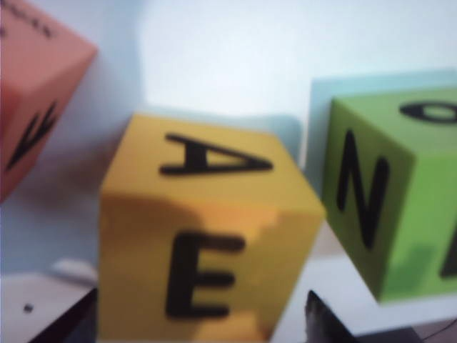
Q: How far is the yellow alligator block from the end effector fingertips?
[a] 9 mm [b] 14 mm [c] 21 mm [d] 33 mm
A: [d]
